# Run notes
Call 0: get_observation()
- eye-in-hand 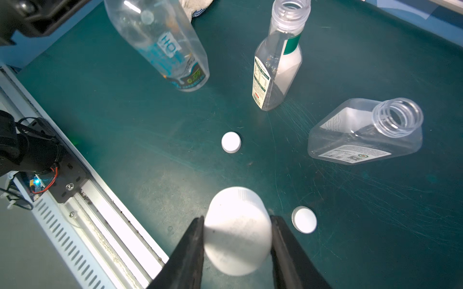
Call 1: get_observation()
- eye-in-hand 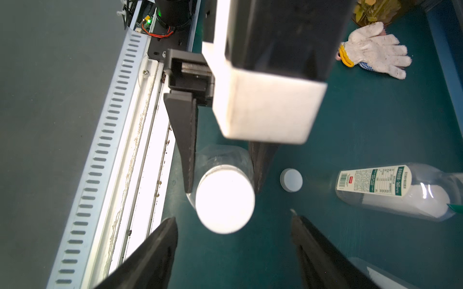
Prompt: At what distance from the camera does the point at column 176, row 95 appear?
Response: 0.116m.

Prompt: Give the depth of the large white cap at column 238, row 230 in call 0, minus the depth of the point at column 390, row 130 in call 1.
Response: -0.308m.

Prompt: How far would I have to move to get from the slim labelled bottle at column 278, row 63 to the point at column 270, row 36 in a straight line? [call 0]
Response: 0.034m.

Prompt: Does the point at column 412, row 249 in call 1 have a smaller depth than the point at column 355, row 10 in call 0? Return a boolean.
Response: True

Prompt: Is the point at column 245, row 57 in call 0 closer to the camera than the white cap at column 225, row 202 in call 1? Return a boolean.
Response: False

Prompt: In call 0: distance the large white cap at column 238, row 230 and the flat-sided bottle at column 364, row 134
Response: 0.203m.

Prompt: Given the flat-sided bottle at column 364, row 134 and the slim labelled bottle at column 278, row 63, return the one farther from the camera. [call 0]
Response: The slim labelled bottle.

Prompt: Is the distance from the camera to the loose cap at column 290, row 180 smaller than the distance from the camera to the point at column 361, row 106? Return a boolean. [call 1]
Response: True

